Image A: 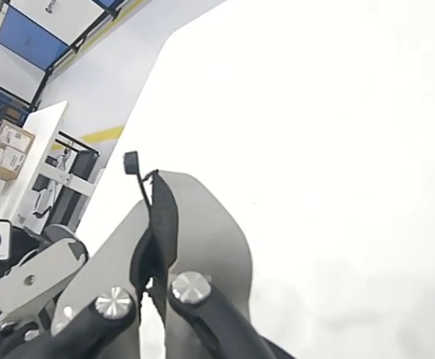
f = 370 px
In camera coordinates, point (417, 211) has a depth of 23 cm.
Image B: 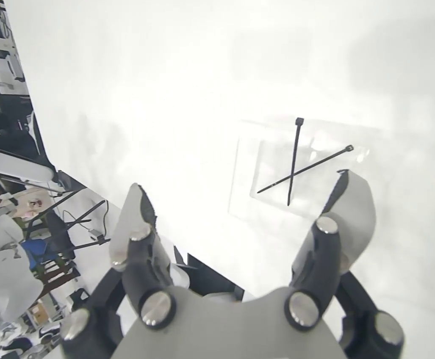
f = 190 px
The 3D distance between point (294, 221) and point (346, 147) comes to 9 cm.
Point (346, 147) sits 14 cm from the camera.
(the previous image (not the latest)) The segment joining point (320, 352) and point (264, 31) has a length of 34 cm.
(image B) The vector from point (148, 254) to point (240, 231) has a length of 18 cm.
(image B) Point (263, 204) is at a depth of 21 cm.
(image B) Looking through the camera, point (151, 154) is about 33 cm away.
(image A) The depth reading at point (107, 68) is 333 cm.
